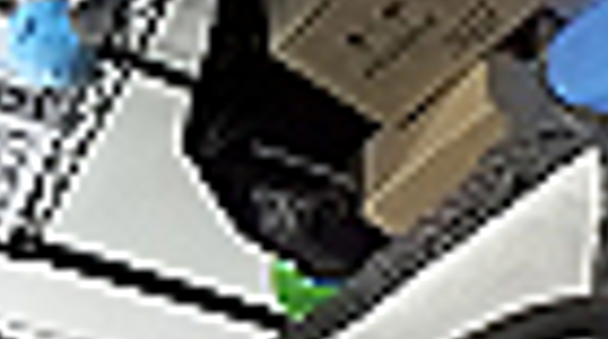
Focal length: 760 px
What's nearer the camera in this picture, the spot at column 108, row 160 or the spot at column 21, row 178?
spot at column 21, row 178
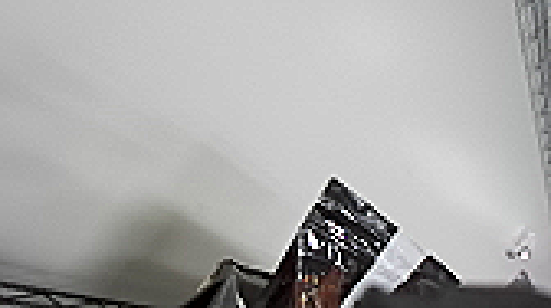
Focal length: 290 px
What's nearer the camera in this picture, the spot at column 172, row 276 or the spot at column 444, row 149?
spot at column 172, row 276
